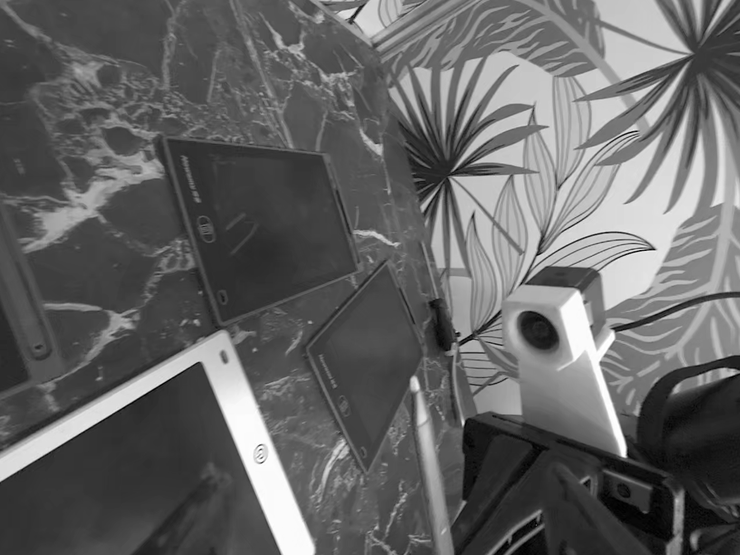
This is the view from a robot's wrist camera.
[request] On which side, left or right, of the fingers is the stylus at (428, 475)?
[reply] Right.
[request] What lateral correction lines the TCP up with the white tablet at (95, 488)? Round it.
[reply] Left by 16 cm.
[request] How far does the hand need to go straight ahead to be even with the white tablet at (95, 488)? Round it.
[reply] ~8 cm.
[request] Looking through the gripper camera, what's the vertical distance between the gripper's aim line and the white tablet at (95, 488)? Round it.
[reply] Down by 11 cm.
